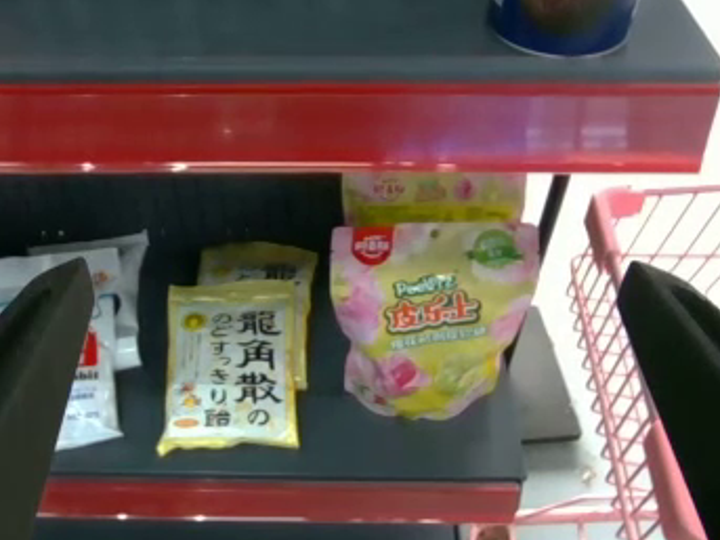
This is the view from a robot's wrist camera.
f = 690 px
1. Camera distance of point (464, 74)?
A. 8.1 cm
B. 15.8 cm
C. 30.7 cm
C. 30.7 cm
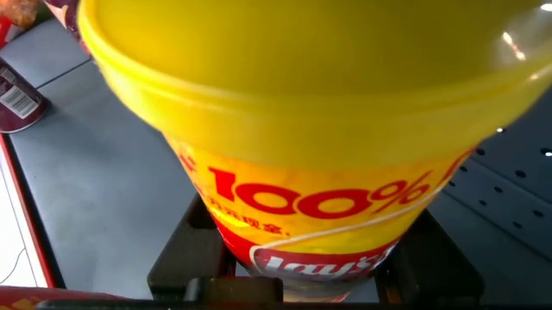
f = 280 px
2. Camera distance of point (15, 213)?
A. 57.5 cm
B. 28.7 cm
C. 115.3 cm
B. 28.7 cm
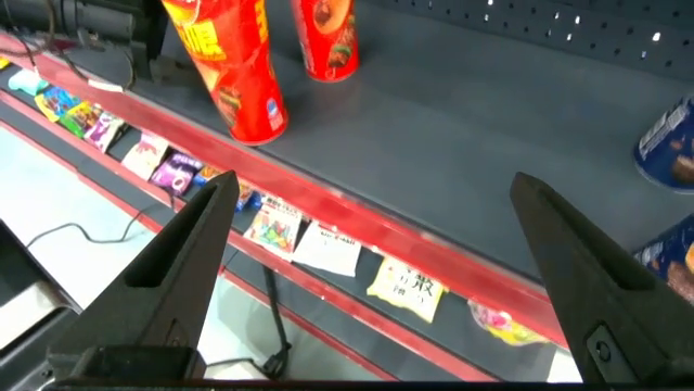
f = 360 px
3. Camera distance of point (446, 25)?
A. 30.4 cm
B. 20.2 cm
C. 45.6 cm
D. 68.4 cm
C. 45.6 cm
